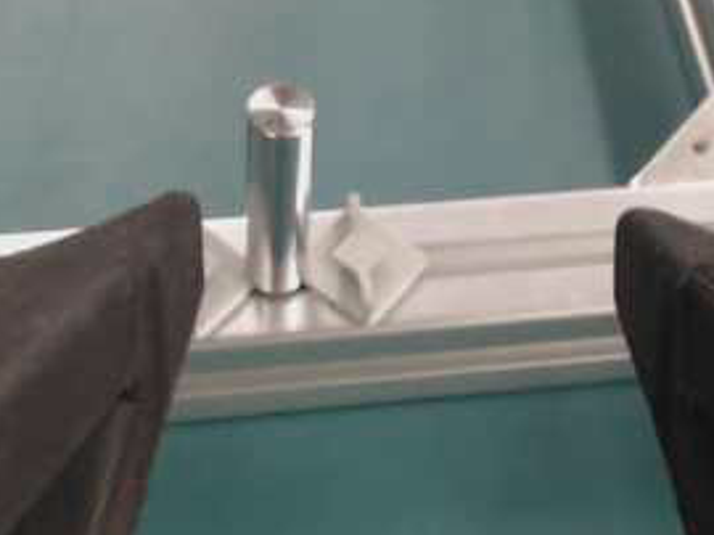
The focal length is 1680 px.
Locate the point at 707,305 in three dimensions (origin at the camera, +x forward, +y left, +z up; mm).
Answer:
(129, -27, -3)

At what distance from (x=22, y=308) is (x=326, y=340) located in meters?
0.207

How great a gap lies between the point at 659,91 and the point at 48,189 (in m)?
0.148

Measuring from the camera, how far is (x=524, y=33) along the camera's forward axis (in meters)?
0.416

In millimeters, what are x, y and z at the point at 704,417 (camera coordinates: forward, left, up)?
(138, -28, -12)

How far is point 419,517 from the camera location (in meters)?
0.341

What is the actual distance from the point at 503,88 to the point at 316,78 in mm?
45

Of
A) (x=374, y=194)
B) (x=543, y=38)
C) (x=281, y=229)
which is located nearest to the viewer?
(x=281, y=229)

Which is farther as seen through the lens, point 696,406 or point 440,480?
point 440,480

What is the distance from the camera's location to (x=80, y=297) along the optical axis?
0.418 feet

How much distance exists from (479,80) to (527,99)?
12 mm

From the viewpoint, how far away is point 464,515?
0.342m

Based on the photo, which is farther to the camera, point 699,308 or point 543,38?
point 543,38

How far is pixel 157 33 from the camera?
40.9 cm

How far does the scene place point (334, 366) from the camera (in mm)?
342

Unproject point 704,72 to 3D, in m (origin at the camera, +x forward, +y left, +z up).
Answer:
(0.394, -0.082, 0.046)

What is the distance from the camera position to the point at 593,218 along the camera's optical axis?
34.8cm

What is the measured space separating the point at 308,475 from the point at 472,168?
0.088 m

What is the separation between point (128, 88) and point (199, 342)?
0.094 m

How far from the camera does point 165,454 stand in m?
0.346

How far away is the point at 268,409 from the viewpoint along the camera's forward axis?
34.8 centimetres

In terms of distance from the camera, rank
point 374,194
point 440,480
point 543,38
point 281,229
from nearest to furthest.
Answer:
point 281,229 → point 440,480 → point 374,194 → point 543,38

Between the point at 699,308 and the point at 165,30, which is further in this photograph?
the point at 165,30
